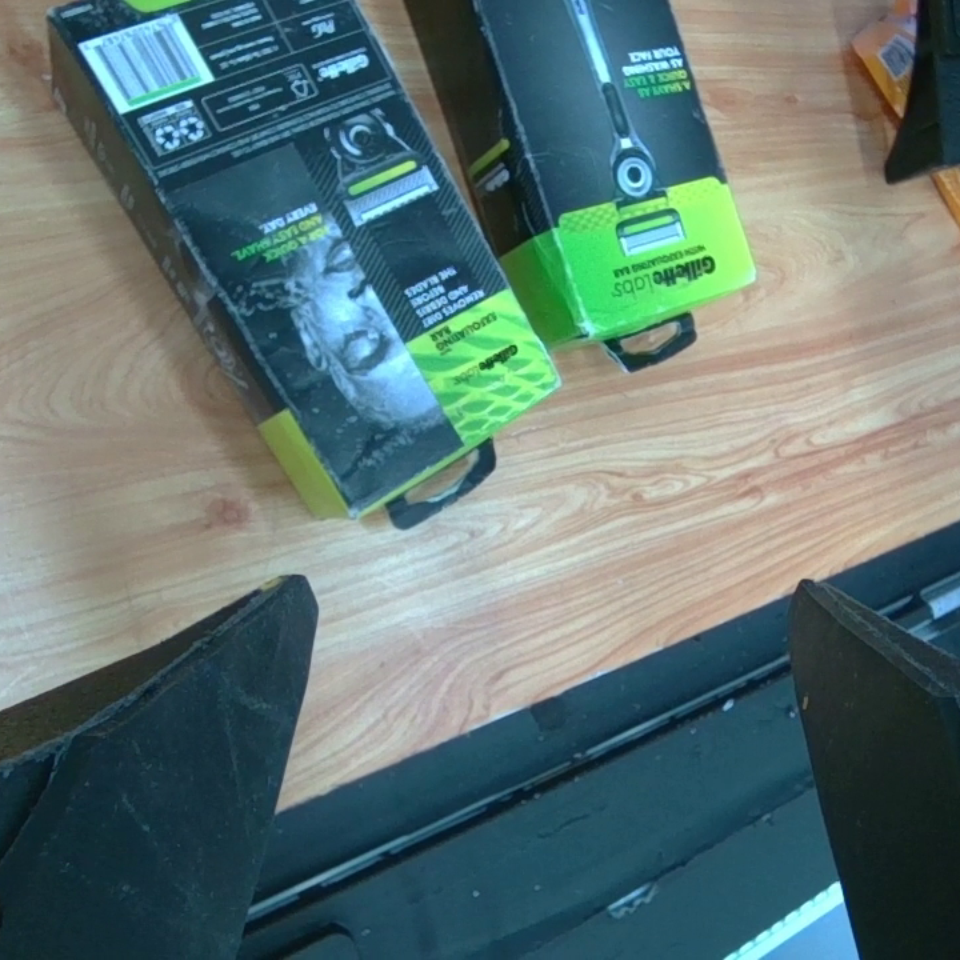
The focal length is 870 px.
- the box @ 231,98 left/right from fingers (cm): left 10.7
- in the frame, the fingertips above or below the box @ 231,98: below
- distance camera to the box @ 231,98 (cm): 28.1
